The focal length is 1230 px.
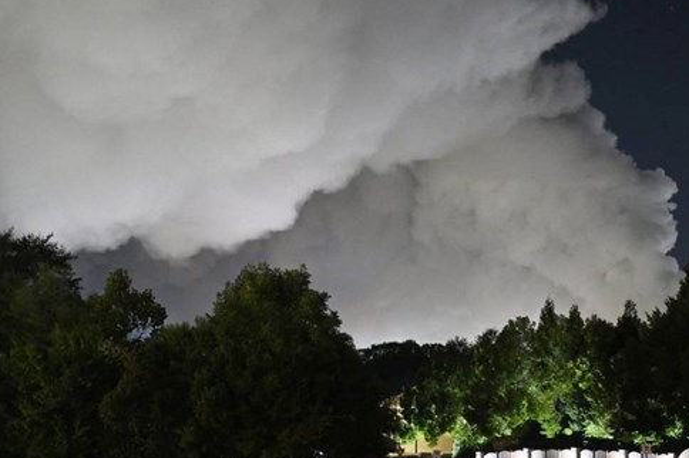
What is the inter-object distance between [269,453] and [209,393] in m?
3.55

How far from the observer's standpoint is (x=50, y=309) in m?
57.4

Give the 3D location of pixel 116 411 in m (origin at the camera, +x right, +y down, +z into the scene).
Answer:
(-9.53, 7.63, 51.70)

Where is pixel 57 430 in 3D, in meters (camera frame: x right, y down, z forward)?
(-11.94, 8.38, 51.59)

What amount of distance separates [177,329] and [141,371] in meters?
2.96

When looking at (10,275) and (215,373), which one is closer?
(215,373)

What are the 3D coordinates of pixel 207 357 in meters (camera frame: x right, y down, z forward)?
(-5.99, 5.61, 53.94)

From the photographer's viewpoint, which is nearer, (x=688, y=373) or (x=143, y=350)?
(x=143, y=350)

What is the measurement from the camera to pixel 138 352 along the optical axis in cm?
5330

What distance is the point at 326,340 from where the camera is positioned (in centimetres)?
5416

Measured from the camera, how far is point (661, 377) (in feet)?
263

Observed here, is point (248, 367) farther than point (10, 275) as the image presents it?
No

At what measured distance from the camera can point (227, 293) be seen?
2243 inches

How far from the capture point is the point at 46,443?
169ft

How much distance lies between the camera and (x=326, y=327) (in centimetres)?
5524

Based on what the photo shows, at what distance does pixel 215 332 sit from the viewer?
179 feet

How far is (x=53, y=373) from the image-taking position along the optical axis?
52617 millimetres

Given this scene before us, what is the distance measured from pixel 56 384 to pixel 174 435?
5.45 metres

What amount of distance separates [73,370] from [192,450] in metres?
6.08

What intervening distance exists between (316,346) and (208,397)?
5203mm

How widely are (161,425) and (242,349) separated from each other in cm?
474
